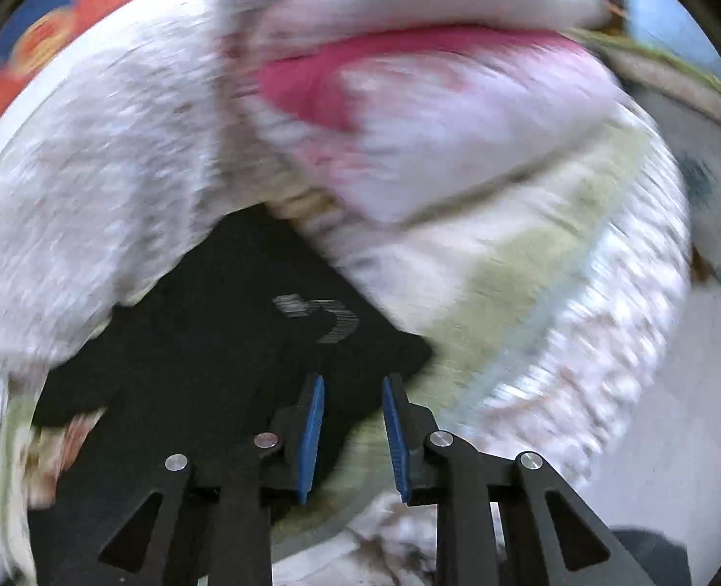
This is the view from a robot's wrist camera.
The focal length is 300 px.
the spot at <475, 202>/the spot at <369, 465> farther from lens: The spot at <475, 202>
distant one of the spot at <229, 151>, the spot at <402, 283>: The spot at <229, 151>
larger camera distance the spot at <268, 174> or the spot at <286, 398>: The spot at <268, 174>
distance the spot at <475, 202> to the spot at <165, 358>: 34 centimetres
